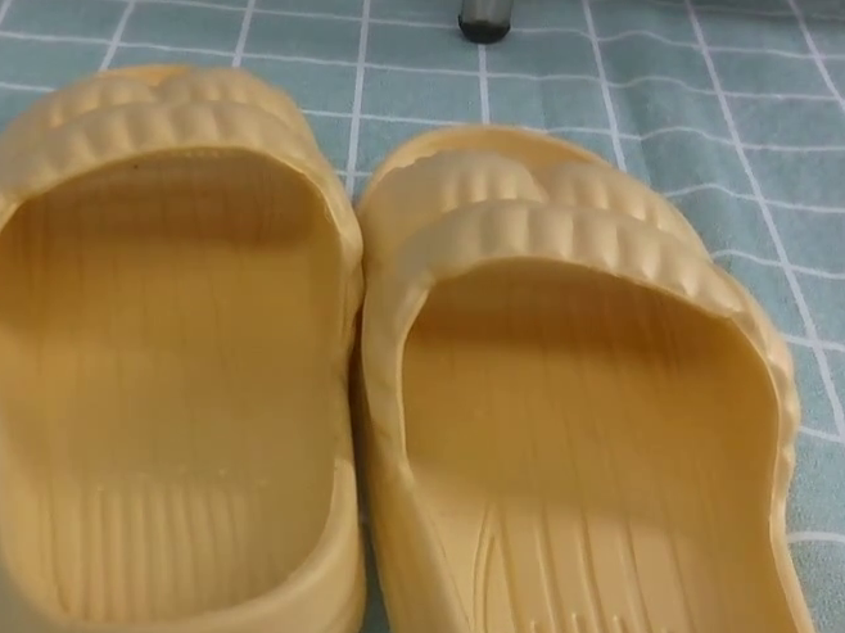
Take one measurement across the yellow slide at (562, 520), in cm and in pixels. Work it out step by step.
Physical size ≈ 9.3 cm
Endpoints: (374, 536), (786, 503)
Apparent size = √((786 − 374)² + (536 − 503)²) = 413 px
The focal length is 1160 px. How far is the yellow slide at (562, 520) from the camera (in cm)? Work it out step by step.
Depth = focal length × physical size ÷ apparent size = 1160 × 9.3 ÷ 413 = 26.1 cm
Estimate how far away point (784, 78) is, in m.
0.469
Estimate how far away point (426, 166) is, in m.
0.311
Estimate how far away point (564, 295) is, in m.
0.316
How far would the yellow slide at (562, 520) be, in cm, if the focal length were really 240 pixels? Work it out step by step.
Depth = focal length × physical size ÷ apparent size = 240 × 9.3 ÷ 413 = 5.4 cm
